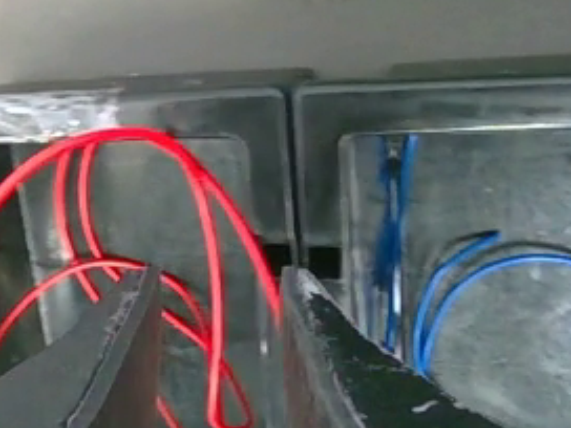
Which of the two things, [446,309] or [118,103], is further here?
[446,309]

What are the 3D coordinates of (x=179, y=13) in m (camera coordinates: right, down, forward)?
(-0.031, -0.058, 0.233)

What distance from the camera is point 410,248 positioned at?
24.2 centimetres

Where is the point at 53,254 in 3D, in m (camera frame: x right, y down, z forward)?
(-0.078, 0.014, 0.269)

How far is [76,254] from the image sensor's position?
0.874 ft

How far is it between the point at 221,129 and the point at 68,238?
0.123 meters

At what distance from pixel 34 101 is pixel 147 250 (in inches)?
3.96

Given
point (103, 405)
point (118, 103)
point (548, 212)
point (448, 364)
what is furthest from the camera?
point (448, 364)

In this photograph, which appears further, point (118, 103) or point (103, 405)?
point (118, 103)

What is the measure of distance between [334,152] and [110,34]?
4.48 inches

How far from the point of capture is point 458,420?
0.270 ft

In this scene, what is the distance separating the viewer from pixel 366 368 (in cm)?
9.8

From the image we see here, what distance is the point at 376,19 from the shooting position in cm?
22.2

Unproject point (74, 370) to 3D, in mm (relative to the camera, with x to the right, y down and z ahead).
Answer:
(-25, 18, 95)

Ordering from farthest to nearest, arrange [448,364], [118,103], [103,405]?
1. [448,364]
2. [118,103]
3. [103,405]

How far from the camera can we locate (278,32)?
22.9 centimetres

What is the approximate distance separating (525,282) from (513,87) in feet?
0.343

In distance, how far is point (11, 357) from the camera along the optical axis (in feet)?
0.868

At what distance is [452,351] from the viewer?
0.817 ft

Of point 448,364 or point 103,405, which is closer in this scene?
point 103,405

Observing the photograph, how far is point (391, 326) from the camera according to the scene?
23.9 cm

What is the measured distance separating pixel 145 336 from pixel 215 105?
0.183ft

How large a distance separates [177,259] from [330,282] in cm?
10.3
